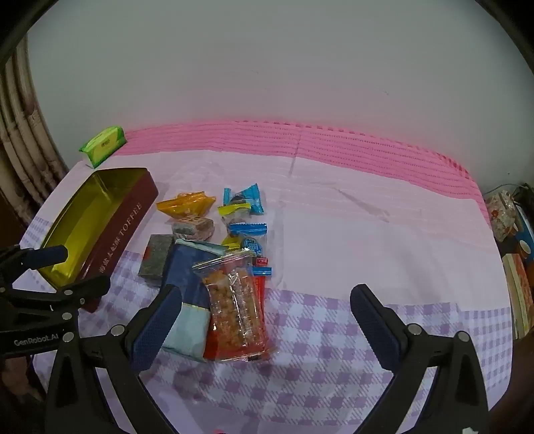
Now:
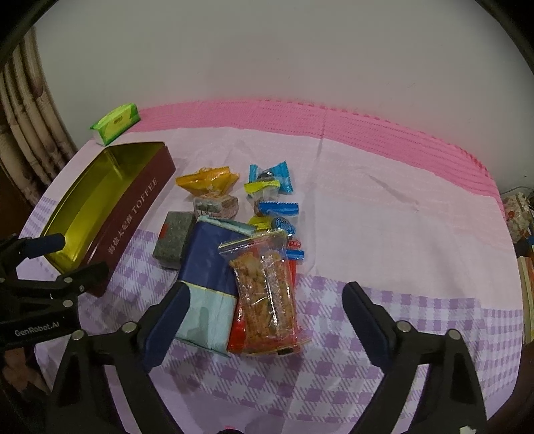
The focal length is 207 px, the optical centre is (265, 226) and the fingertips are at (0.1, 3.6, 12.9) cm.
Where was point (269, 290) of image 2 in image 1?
[236, 304]
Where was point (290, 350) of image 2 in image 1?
[259, 357]
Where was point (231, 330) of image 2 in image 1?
[206, 339]
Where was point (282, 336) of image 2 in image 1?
[250, 344]
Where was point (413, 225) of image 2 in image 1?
[383, 235]
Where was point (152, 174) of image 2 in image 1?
[137, 199]
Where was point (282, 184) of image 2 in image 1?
[253, 206]
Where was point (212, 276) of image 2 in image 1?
[188, 292]
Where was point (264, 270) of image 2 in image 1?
[232, 287]
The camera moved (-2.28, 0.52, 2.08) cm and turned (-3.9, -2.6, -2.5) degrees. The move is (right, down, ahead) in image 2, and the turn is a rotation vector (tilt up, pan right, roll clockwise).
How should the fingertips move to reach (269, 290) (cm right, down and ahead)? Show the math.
Same point in image 1: (236, 304)
Lens distortion: too large to triangulate
Estimated depth: about 15.2 cm
Right of the camera: about 0.3 cm
Down from the camera: about 4.9 cm
From the fingertips = (right, down, depth) - fingertips = (0.3, 4.9, 15.2) - (0.1, 3.6, 12.9) = (0.2, 1.3, 2.3) cm
Is that point where the fingertips would close? no
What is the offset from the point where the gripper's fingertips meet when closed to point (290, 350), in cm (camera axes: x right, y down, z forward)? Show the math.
Same point in image 1: (259, 357)
Lens distortion: too large to triangulate
Estimated depth: about 14.3 cm
Right of the camera: about 2.0 cm
Down from the camera: about 9.9 cm
From the fingertips = (right, down, depth) - fingertips = (2.0, 9.9, 14.3) - (0.1, 3.6, 12.9) = (1.9, 6.3, 1.4) cm
Is that point where the fingertips would close? no
